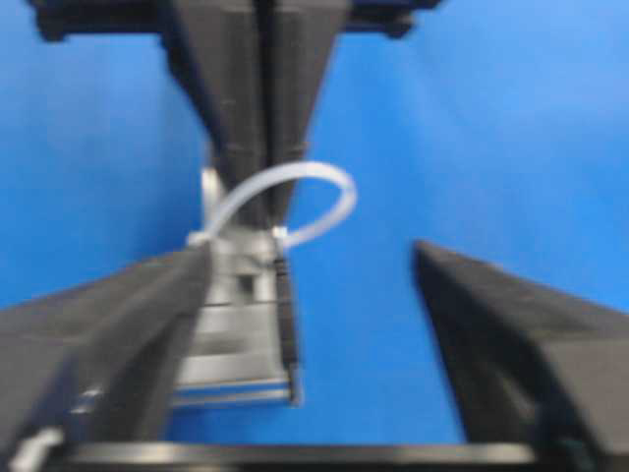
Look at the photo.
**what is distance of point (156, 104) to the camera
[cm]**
30.4 centimeters from the camera.

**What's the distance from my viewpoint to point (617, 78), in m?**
Depth: 0.349 meters.

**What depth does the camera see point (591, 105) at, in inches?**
Point (591, 105) sits about 13.2 inches away.

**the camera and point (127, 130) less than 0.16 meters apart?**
no

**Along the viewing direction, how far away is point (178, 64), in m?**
It's 0.200 meters away.

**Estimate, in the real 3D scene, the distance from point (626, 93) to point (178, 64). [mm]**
Straight line: 262 millimeters.

